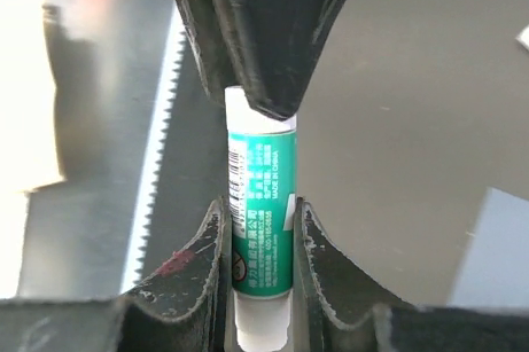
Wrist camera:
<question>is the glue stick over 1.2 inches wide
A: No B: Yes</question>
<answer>A: No</answer>
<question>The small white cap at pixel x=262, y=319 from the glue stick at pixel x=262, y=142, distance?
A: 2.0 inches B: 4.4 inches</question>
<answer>A: 2.0 inches</answer>
